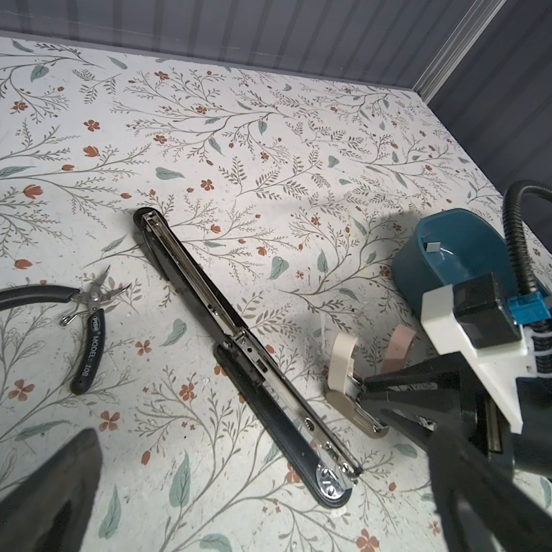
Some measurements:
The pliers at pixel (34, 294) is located 0.241 meters from the end effector's fingertips.
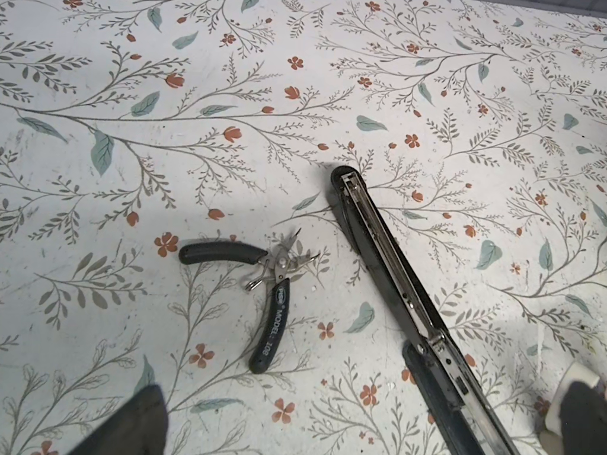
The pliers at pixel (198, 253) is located 0.220 meters from the end effector's fingertips.
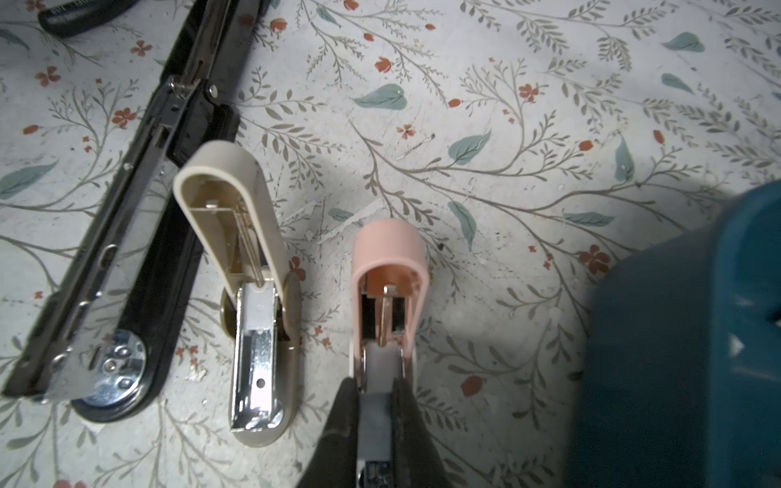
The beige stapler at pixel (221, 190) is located 0.079 meters from the end effector's fingertips.
